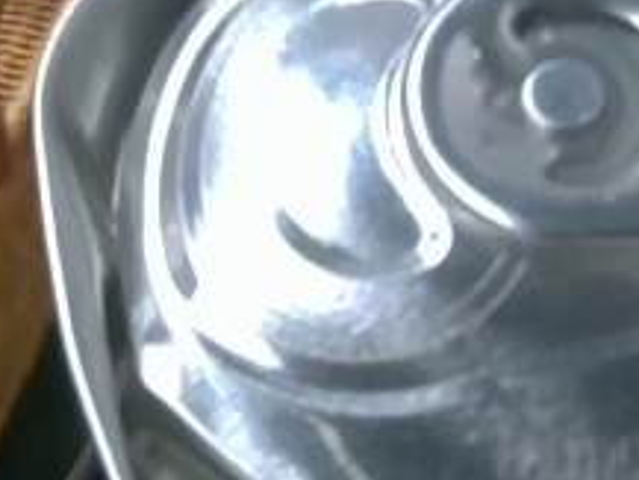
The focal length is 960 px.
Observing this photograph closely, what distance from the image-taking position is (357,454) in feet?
0.263

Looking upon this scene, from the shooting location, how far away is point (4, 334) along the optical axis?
33.1 cm

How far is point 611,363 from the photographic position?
0.261 feet

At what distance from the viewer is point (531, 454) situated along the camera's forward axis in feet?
0.256

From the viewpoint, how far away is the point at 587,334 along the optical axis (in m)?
0.080

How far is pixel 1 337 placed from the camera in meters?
0.330

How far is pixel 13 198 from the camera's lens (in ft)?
1.031

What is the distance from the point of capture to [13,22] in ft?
1.375
